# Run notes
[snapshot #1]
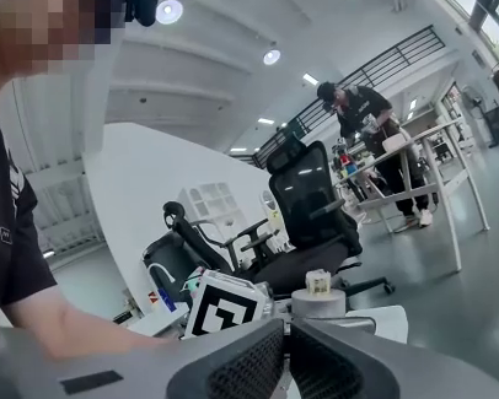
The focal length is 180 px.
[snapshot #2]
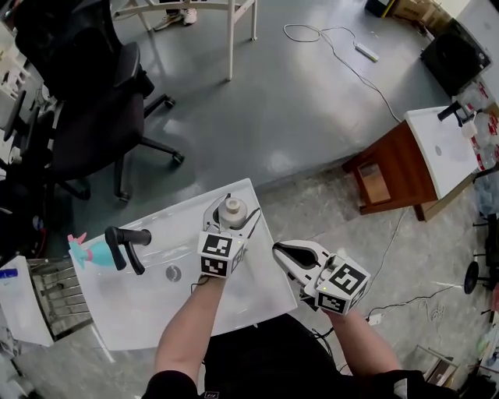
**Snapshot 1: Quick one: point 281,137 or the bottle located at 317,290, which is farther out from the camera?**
Point 281,137

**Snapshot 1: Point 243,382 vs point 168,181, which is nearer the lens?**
Point 243,382

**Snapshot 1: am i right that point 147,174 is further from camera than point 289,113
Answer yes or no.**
No

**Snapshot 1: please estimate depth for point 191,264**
1.54 m

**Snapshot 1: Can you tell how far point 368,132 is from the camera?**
1.42 m

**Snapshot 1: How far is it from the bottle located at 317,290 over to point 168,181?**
3.31 m

